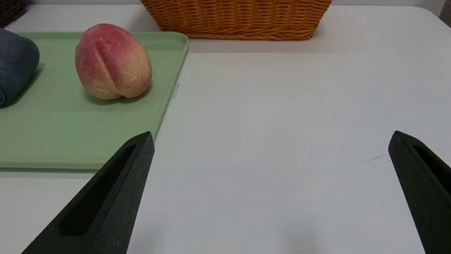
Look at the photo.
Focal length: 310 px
Check whether the width of the pink-red peach is under 0.13 m. True or false? True
Would you say the pink-red peach or the orange-tan basket is farther from the camera? Answer in a sentence. Depth comparison of the pink-red peach and the orange-tan basket: the farther is the orange-tan basket.
Measure the orange-tan basket at x=236, y=10 to the pink-red peach at x=113, y=61, straight line. (in m) Answer in a sentence. The actual distance between the orange-tan basket and the pink-red peach is close to 0.199 m.
